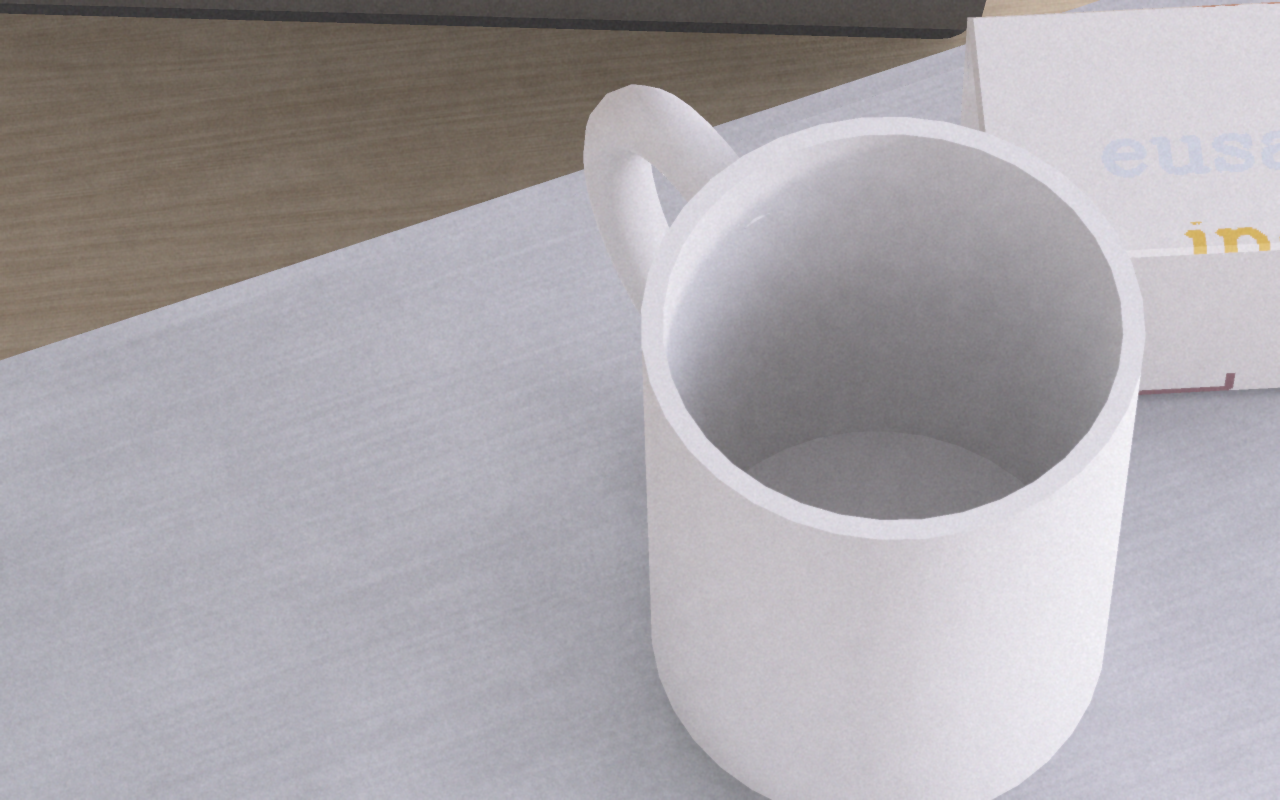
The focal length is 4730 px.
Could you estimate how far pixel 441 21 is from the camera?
3.521ft

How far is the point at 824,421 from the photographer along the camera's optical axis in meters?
0.720

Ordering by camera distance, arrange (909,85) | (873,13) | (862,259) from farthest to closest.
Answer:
(873,13) → (909,85) → (862,259)

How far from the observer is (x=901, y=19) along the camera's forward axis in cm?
104.9

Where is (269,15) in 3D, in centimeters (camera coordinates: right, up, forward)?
(-8.4, 8.7, 107.4)

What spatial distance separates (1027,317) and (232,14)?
16.81 inches

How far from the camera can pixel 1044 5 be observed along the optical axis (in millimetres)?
1077

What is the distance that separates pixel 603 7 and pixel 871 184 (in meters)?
0.384

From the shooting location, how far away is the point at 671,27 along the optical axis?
3.513 feet

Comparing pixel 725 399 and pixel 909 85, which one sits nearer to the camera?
pixel 725 399

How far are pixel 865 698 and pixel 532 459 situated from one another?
3.48 inches

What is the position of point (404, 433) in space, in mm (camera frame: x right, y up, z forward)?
(-36, -5, 730)

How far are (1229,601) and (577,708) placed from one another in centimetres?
9.9

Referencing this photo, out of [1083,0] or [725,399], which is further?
[1083,0]

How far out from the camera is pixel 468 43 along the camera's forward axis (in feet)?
3.524

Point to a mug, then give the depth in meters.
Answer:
(879, 398), 0.716 meters

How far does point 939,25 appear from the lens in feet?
3.473

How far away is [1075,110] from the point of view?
71.1cm
